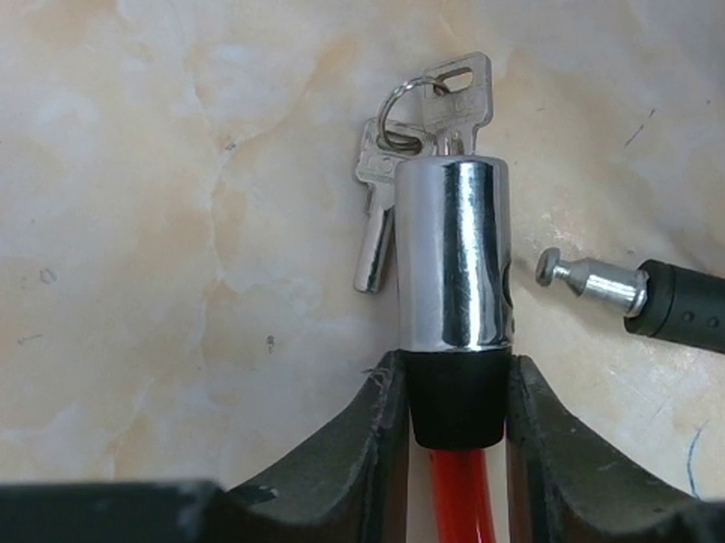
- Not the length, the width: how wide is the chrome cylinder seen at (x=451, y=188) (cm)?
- 2.3 cm
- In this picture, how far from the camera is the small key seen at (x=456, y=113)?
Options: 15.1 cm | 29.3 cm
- 15.1 cm
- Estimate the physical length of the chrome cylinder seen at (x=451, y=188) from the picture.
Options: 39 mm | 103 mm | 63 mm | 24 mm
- 39 mm
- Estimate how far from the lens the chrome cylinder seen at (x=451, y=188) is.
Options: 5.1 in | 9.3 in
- 5.1 in
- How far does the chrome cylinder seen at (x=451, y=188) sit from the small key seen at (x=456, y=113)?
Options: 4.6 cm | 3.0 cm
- 3.0 cm
